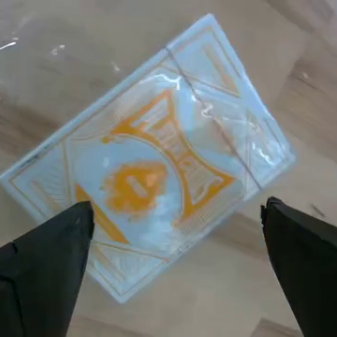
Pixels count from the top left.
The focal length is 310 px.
Which way, up or down in the wrist camera picture, should the jaws move so they point straight at the orange-printed card deck at 146,178? Reply in plain English.
The answer is up.
gripper pushed 30mm where it points... still short of the orange-printed card deck at 146,178? Reply YES or NO.
NO
Is the gripper to the left of the orange-printed card deck at 146,178 in the image? Reply YES or NO.
NO
